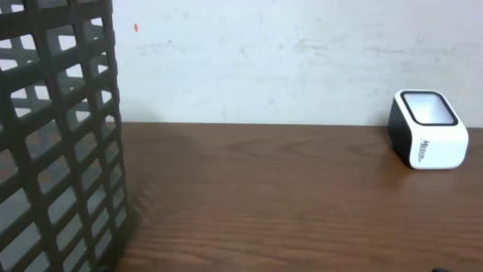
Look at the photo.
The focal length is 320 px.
Input: What width must the gripper clear to close on the scanner? Round it.
Output: about 12 centimetres
